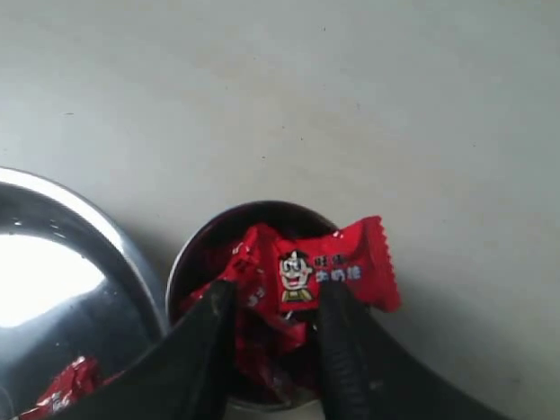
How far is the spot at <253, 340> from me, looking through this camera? The spot at <253, 340> sits about 5.6 inches away.
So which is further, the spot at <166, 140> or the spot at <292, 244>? I'd go with the spot at <166, 140>.
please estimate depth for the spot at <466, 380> It's 8.1 inches away.
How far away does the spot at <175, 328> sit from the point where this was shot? 3.5 inches from the camera.
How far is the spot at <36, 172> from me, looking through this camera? Depth: 9.8 inches.
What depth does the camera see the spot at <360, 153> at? 9.2 inches.
